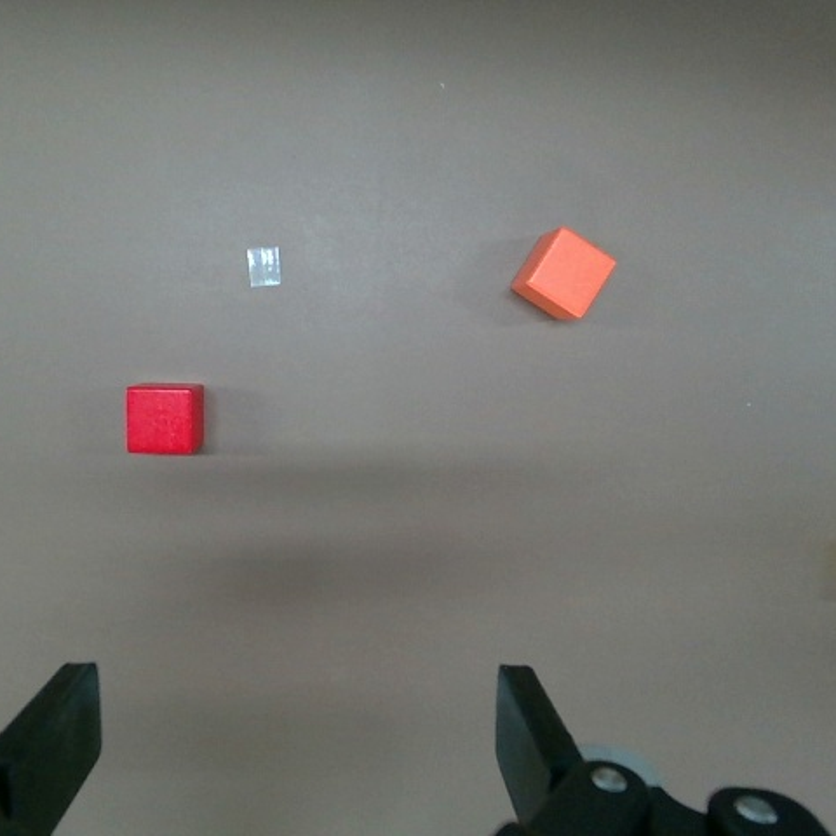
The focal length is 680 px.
Q1. Say the depth of the orange-red cube located at [565, 274]. Tell me briefly.
A1. The depth of the orange-red cube located at [565, 274] is 49.1 cm.

Q2. Tell me whether the jaws would still fall short of the tiny white square once pushed 90 cm along their axis. Return a boolean.
A2. false

Q3. How far apart are the fingertips and the red block located at [161, 410]? Tell me briefly.
A3. Measured from the fingertips, the red block located at [161, 410] is 35.8 cm away.

Q4. Check whether the tiny white square lies right of the TCP. Return a boolean.
A4. false

